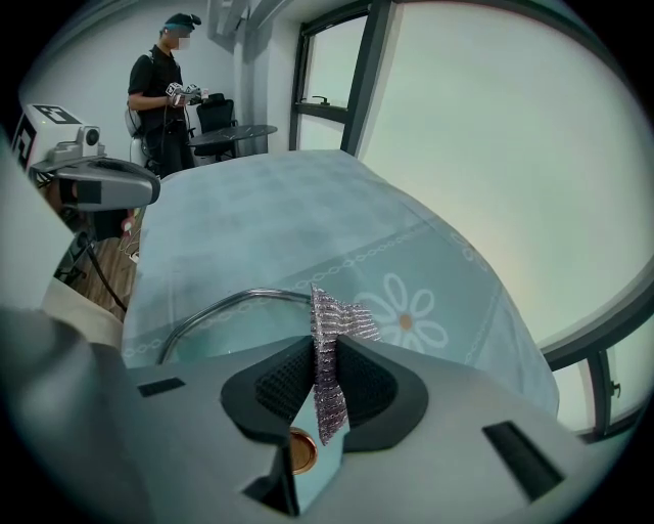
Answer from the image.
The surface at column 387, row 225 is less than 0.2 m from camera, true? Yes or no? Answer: No
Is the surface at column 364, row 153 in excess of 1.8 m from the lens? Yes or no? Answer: No
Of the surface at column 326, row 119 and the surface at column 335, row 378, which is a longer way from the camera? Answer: surface at column 326, row 119
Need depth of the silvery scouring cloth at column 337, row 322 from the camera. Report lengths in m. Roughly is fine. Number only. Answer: 0.11
